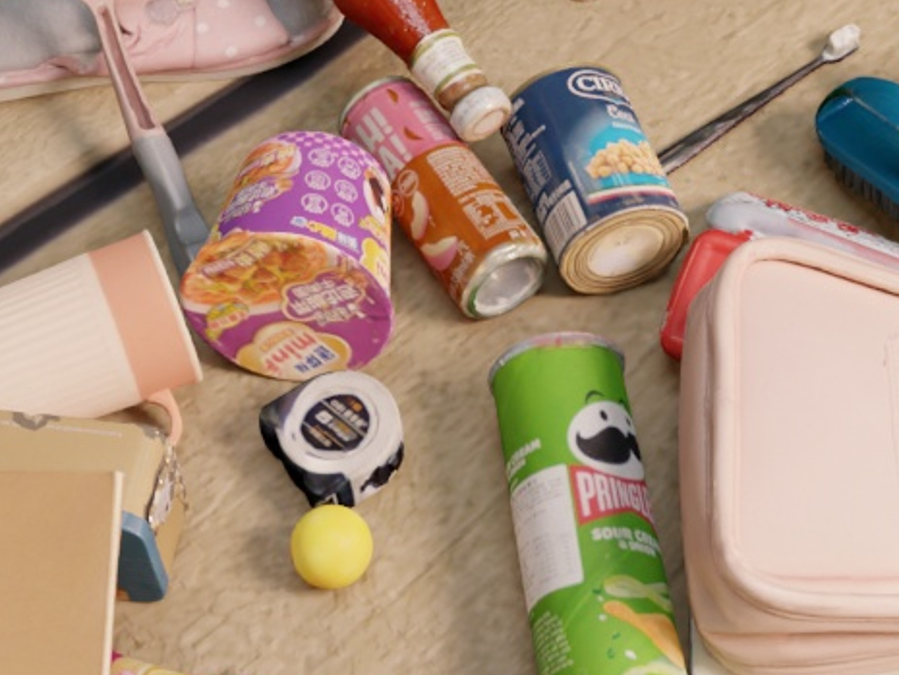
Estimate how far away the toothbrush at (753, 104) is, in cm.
105.5
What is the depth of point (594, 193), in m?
0.946
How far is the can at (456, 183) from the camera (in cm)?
99.0
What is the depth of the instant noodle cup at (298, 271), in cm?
94.4
